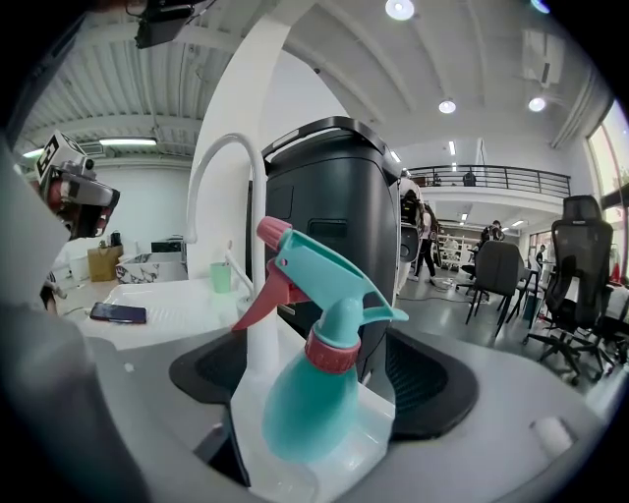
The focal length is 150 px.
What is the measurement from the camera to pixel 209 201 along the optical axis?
1.610 ft

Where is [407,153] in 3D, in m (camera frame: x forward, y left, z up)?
(5.201, -4.100, 4.444)

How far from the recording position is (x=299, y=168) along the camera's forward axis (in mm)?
473

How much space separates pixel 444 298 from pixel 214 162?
2.85m

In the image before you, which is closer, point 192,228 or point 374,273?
point 192,228

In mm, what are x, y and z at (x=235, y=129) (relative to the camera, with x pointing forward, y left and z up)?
(481, 345, 540)

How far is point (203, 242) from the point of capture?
503mm

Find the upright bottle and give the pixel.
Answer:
(308, 403)

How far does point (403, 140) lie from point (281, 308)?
295.66 inches

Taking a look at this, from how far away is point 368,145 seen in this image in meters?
0.37

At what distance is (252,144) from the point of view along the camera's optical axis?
0.15 m

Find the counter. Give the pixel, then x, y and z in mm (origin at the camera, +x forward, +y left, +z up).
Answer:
(187, 295), at (361, 391, -128)

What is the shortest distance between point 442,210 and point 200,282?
22.563ft

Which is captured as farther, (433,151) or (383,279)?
(433,151)

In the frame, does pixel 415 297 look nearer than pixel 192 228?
No

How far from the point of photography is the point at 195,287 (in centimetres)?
42.1

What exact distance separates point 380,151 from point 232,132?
60.2cm

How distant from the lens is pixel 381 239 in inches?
16.27

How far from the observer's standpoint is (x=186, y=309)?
0.971 ft
